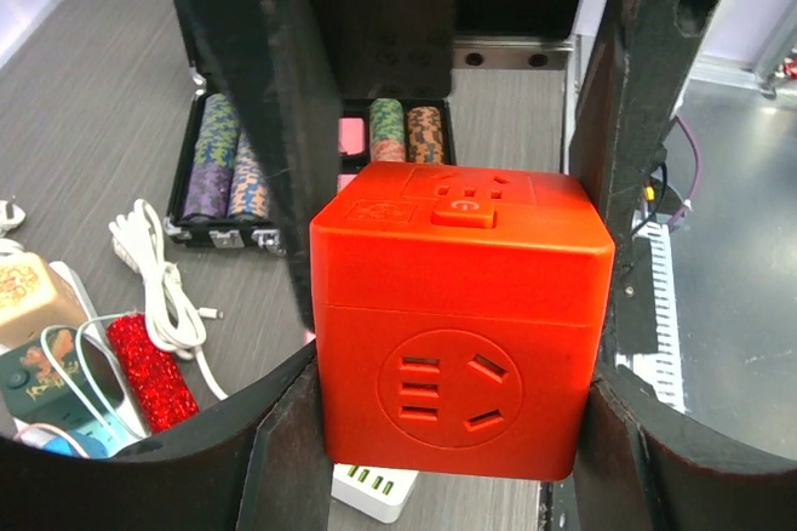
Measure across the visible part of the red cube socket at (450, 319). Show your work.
True span ~ 5.8 cm
Endpoints: (313, 308), (599, 331)
Span in the image = sqrt((599 - 313)**2 + (331 - 308)**2) = 287 px
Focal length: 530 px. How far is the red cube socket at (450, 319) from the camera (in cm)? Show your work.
Depth = focal length * true span / span in the image = 530 * 5.8 / 287 = 10.7 cm
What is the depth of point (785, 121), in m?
0.739
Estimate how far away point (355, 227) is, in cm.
9.9
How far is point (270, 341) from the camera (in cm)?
50.8
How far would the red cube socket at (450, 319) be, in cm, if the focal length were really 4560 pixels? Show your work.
Depth = focal length * true span / span in the image = 4560 * 5.8 / 287 = 92.2 cm
